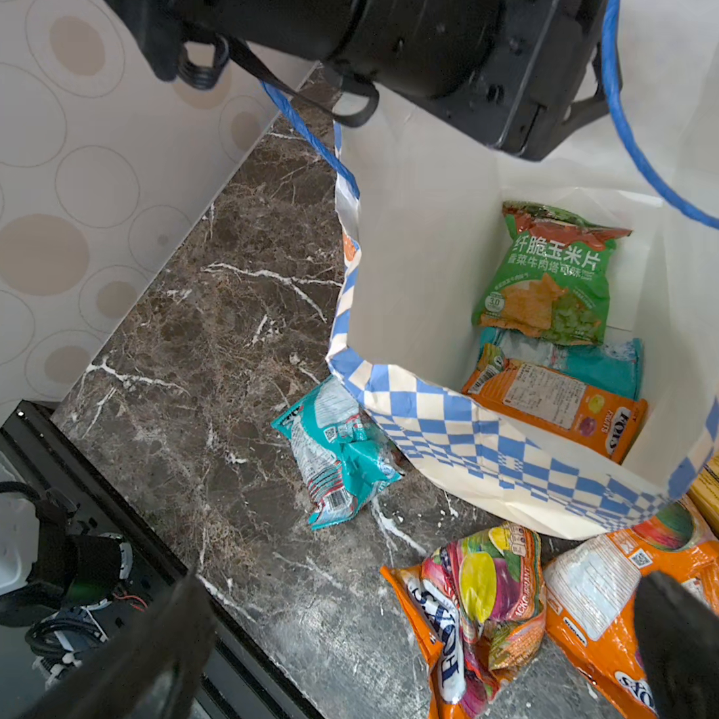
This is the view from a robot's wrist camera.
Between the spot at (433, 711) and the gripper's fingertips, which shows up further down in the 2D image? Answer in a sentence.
In the 2D image, the spot at (433, 711) appears further down.
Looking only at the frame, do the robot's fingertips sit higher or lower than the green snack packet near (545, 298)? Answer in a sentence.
The robot's fingertips are lower in the frame.
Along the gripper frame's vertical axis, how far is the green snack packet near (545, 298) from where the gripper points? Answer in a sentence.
The gripper should go 0.067m down.
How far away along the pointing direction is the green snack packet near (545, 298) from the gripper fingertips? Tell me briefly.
0.354m.
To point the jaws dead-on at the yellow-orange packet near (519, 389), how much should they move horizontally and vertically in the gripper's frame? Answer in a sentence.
You'd move 0.083m to the right and 0.116m down.
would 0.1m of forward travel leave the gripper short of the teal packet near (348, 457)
yes
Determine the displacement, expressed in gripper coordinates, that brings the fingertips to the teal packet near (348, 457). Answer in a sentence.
Move 0.070m to the left, 0.173m down and 0.255m forward.
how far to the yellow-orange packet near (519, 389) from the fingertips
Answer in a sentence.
I'd put it at 0.308m.
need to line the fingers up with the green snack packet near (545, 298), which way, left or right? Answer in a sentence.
That's right.
